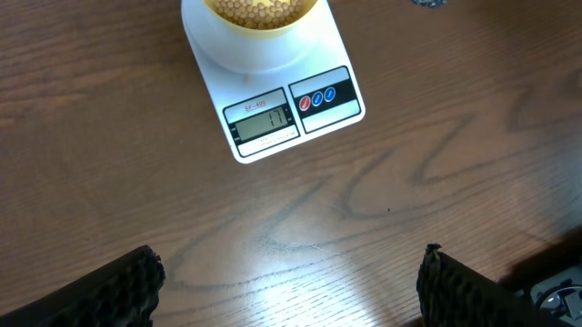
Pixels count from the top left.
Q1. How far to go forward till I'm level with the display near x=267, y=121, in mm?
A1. ~228 mm.

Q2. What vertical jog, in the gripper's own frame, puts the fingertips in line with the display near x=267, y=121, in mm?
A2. Down 24 mm.

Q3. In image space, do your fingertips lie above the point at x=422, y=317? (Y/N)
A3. Y.

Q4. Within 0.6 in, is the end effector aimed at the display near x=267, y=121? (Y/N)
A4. N.

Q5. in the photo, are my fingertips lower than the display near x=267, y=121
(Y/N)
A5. Y.

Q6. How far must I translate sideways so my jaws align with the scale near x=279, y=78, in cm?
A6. Left 1.4 cm.

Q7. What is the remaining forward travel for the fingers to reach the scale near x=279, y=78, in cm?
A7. ~24.5 cm.

